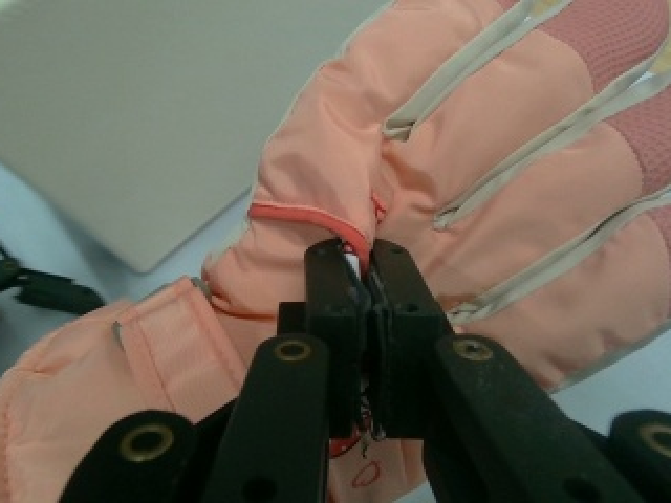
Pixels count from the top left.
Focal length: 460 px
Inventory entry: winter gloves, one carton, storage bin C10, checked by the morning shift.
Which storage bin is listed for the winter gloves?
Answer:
Bin C10
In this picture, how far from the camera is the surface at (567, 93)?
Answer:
Approximately 10.5 centimetres.
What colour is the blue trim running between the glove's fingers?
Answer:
The trim between the fingers is not blue; it is an off-white or pale grey.
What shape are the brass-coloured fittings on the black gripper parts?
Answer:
They are round, like small rings.
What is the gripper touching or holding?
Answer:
A padded pink glove
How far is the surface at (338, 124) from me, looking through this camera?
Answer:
Approximately 11.6 centimetres.
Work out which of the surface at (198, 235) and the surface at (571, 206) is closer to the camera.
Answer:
The surface at (571, 206).
